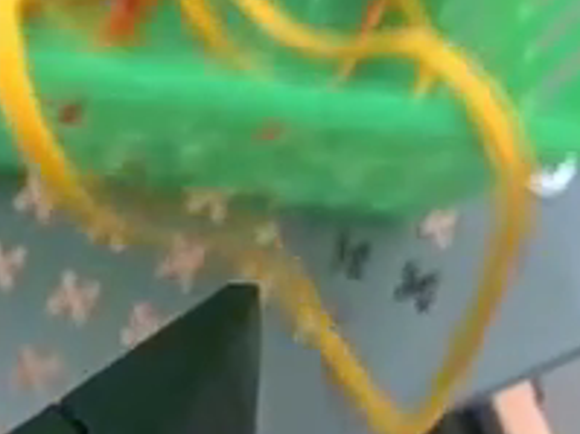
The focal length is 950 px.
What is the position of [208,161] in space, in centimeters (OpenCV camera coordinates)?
(-1.0, -0.7, 11.8)

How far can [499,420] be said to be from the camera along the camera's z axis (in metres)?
0.280

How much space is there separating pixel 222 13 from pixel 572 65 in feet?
0.186

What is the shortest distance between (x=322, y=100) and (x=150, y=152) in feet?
0.103

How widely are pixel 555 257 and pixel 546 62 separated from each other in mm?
50

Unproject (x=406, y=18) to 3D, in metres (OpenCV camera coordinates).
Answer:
(0.019, -0.032, 0.152)

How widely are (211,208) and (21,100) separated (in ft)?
0.198

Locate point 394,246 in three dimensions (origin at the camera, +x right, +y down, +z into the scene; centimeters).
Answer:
(1.7, 0.4, 15.0)

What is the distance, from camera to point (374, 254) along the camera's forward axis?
0.149 metres

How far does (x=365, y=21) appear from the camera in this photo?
153mm

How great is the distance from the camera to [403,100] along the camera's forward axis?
9.5 cm

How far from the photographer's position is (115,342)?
140 millimetres

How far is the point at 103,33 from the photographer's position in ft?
0.477

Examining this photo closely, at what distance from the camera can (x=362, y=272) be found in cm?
14.8

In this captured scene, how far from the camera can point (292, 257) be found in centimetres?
14.7

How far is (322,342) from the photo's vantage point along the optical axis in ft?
0.467

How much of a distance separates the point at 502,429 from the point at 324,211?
0.519 feet
